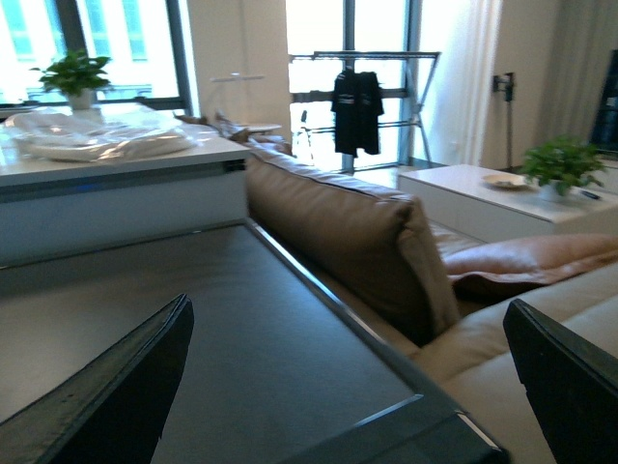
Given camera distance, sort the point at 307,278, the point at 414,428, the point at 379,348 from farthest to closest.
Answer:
the point at 307,278
the point at 379,348
the point at 414,428

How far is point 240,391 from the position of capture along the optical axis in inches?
12.48

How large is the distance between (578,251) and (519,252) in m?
0.14

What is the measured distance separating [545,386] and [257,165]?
1045 mm

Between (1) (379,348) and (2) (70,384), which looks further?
(1) (379,348)

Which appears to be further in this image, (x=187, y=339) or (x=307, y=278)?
(x=307, y=278)

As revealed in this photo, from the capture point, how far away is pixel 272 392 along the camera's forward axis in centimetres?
31.5

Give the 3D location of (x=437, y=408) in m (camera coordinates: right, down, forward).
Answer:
(0.095, 0.126, 0.282)

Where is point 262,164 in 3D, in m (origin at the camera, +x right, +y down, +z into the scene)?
(-0.129, -0.202, 1.072)

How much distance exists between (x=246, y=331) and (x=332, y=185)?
0.44 metres

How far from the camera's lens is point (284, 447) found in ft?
0.87

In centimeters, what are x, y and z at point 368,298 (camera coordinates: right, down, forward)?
(11.0, 11.1, 70.9)

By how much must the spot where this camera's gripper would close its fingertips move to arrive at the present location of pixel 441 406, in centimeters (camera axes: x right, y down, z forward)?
(8.9, 10.7, 18.2)

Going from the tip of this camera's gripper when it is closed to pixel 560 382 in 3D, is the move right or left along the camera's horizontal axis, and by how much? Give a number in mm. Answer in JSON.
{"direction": "right", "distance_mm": 43}

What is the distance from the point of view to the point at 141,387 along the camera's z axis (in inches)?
2.99

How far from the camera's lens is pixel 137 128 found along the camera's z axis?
2.277ft

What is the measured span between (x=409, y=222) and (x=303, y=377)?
1.107 ft

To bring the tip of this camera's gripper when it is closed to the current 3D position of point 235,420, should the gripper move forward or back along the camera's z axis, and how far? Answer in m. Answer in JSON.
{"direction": "forward", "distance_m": 0.189}

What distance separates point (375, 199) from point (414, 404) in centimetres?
41.4

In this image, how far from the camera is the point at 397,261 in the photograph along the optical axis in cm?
62.5

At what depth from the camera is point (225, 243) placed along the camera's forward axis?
0.61 metres

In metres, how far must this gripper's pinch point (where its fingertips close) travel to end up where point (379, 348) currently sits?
0.27

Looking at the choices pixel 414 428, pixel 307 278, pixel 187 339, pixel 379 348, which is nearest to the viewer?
pixel 187 339

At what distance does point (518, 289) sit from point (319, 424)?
783 millimetres

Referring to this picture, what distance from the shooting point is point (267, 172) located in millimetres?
1014

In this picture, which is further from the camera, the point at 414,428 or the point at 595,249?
the point at 595,249

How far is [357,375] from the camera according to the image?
0.33 m
